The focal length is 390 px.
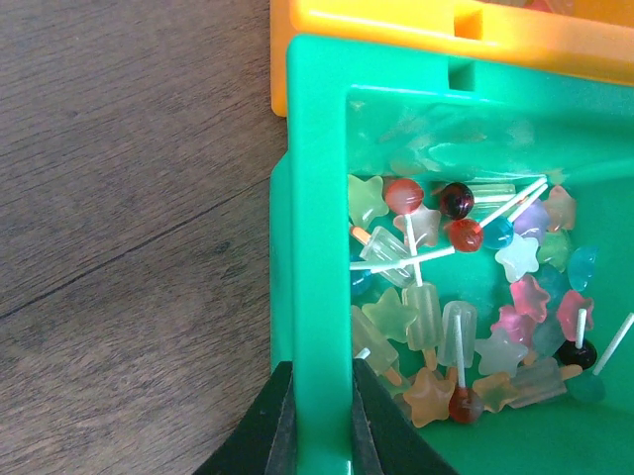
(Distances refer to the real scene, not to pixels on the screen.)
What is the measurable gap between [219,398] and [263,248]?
2.19 inches

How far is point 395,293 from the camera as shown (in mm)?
149

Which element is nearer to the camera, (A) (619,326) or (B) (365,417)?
(B) (365,417)

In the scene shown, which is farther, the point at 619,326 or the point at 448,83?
the point at 619,326

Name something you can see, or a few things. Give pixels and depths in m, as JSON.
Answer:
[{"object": "orange bin", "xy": [396, 30], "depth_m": 0.077}]

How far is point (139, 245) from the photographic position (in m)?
0.131

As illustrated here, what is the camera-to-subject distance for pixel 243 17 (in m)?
0.143

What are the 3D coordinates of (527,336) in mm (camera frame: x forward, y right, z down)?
(167, 90, 42)

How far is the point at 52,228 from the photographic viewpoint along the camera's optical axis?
0.405 ft

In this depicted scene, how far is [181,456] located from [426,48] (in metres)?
0.146

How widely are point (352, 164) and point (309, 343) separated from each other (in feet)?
0.243

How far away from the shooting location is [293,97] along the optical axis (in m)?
0.074

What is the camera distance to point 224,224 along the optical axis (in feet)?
0.458

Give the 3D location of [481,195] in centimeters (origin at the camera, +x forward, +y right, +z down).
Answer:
(16.2, 6.7, -1.9)

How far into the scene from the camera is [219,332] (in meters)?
0.139

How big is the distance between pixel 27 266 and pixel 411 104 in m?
0.125

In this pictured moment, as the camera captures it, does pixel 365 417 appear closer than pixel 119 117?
Yes

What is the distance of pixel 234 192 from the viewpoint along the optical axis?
0.141 metres
